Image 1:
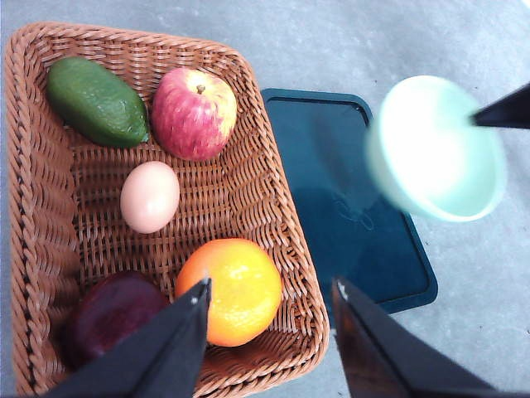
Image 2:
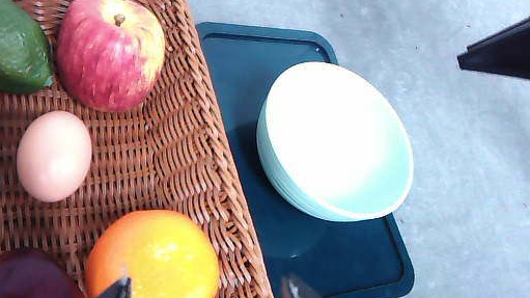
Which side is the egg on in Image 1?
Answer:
left
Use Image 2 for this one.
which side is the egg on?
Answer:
left
